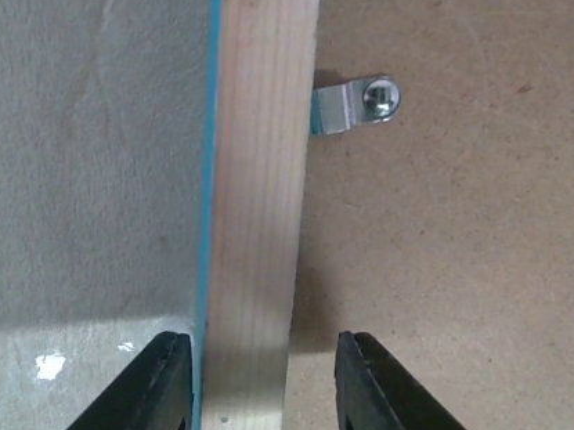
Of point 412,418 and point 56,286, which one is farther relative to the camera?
point 56,286

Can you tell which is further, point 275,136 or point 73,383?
point 73,383

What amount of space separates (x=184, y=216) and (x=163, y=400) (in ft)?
0.123

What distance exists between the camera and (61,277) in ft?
0.335

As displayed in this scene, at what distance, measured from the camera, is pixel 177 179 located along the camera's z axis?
0.329 ft

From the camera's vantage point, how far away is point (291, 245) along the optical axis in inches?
3.43

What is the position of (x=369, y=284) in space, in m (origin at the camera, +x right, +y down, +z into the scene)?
(0.016, 0.013, 0.108)

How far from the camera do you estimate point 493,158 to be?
0.333 feet

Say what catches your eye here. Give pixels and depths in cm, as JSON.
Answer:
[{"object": "small metal clip", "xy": [356, 103], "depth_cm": 9.1}]

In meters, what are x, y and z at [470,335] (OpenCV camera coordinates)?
(0.037, 0.024, 0.113)

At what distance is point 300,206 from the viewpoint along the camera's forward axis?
0.086 metres

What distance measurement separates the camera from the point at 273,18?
3.00 inches

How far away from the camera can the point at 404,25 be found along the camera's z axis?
0.092m

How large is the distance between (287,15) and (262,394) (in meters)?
0.062

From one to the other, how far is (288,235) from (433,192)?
0.033 metres

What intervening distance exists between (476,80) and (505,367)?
0.196 ft

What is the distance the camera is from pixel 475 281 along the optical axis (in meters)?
0.109
